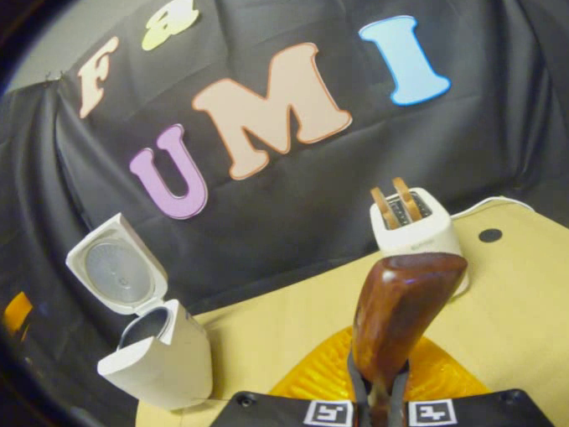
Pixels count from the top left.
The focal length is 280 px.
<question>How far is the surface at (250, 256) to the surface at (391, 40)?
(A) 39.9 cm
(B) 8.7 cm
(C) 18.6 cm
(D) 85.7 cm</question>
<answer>D</answer>
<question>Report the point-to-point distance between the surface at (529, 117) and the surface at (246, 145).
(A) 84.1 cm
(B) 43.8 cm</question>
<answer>A</answer>
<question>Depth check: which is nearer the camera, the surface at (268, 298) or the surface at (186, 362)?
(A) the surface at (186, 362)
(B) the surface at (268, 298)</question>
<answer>A</answer>
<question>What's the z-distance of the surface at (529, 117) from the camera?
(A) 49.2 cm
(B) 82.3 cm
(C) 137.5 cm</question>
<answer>A</answer>
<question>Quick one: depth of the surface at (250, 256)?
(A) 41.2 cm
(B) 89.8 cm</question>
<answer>B</answer>
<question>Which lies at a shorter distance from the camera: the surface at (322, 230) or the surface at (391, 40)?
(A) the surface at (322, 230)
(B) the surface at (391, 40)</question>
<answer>B</answer>
